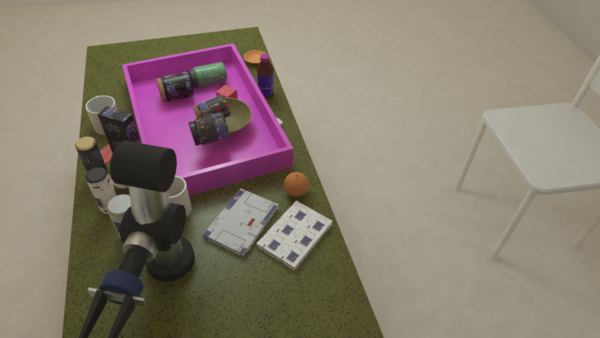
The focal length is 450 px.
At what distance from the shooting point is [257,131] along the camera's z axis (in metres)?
1.463

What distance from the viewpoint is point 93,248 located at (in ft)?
3.769

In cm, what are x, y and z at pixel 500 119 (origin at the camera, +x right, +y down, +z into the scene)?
(79.1, -19.4, 178.8)

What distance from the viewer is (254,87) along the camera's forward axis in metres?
1.506

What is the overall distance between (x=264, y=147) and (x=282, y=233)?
0.338 m

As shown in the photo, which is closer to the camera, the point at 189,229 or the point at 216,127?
the point at 189,229

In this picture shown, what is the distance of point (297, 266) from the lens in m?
1.126

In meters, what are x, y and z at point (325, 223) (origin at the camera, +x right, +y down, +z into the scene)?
(0.068, 0.145, 1.202)

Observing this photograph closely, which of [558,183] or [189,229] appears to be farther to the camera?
[558,183]

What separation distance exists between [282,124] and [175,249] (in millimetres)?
594

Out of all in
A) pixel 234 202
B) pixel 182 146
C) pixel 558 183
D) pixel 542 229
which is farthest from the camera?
pixel 542 229

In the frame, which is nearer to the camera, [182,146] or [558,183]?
[182,146]

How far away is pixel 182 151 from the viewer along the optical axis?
1.392 m

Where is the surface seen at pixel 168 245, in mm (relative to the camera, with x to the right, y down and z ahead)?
(-296, 172, 1018)

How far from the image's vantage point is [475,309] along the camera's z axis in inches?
68.02

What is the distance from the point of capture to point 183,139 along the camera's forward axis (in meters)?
1.429

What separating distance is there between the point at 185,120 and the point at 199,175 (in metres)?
0.325

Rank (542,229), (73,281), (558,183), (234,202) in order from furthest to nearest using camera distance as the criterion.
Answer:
(542,229) > (558,183) > (234,202) > (73,281)

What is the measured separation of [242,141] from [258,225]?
1.116ft

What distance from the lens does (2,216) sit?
1974 millimetres

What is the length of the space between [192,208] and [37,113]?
1.701 meters

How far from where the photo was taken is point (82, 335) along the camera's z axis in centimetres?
82.7

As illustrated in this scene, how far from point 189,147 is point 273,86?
370mm
